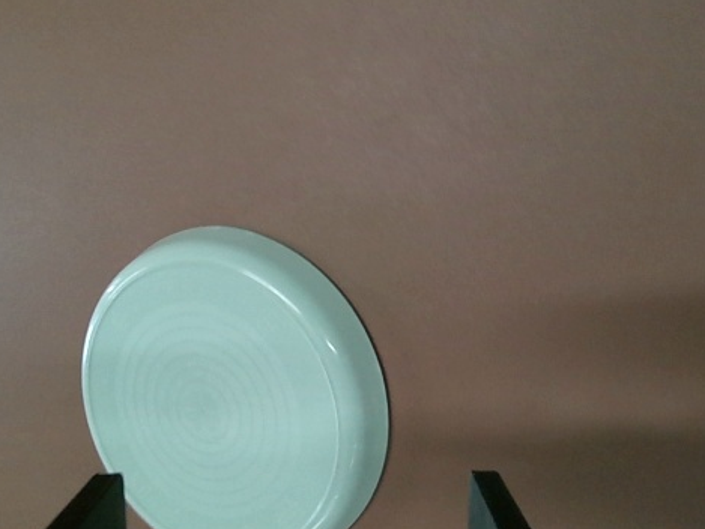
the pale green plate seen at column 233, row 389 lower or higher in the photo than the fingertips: Higher
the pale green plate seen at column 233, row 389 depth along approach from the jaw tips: 11.8 centimeters
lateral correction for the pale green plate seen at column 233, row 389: Left: 3.8 centimeters
